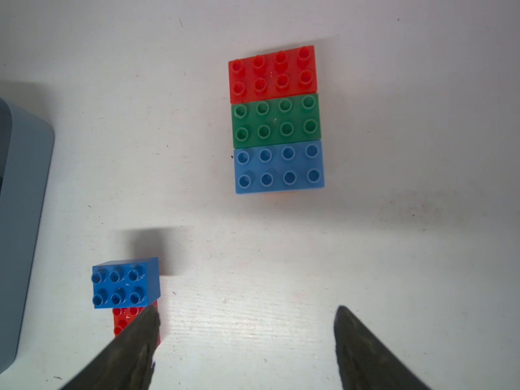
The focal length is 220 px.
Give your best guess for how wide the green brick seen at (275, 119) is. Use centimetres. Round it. About 3cm, judging by the image.
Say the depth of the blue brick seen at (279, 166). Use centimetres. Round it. Looks like 16cm.
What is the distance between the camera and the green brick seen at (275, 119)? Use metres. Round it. It's roughly 0.16m from the lens.
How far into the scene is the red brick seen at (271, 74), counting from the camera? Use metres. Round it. About 0.16m from the camera.
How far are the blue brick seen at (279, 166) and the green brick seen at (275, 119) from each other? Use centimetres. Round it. Approximately 3cm.
